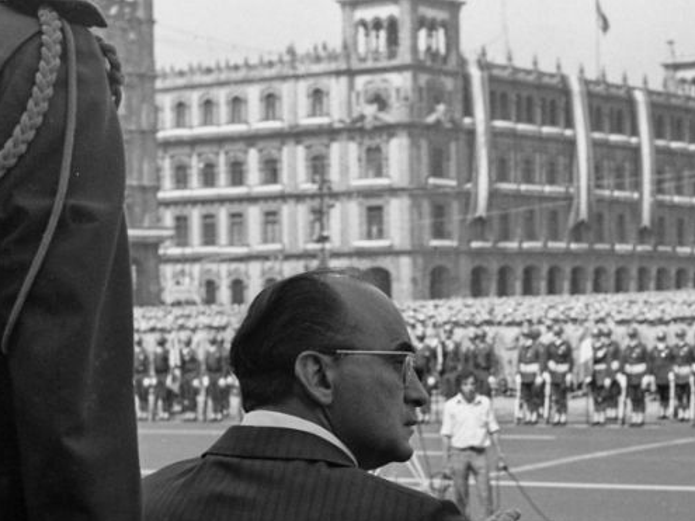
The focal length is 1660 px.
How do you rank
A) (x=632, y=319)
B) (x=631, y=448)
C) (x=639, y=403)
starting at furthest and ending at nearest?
(x=632, y=319) > (x=639, y=403) > (x=631, y=448)

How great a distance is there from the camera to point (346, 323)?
9.48 ft

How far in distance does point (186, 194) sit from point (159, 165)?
6.09 ft

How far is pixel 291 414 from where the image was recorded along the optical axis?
9.32 ft

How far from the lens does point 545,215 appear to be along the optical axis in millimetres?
78766

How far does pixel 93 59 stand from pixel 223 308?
189 ft

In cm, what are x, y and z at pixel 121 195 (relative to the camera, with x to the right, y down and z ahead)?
(-27, -8, 202)

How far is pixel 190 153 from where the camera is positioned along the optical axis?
264 ft

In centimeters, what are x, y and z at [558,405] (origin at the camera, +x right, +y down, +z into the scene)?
(331, 228, 2598)

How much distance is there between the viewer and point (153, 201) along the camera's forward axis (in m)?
75.7

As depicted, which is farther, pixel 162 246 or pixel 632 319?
pixel 162 246

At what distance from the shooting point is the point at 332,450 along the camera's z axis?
9.07 feet

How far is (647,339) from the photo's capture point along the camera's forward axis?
30510 millimetres

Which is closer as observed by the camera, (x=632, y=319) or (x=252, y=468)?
(x=252, y=468)

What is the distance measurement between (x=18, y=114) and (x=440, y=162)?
7317 centimetres

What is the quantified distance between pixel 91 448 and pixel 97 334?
0.14m

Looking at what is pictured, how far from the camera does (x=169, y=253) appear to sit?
79414 millimetres

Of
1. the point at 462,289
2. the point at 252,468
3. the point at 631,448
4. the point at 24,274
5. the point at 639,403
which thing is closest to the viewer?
the point at 24,274

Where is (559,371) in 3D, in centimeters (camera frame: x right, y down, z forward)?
(333, 174, 2593)

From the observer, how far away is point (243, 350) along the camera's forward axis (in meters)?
2.96

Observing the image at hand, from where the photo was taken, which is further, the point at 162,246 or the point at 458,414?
the point at 162,246

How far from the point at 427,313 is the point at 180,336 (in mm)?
13368

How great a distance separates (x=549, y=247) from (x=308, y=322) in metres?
75.7
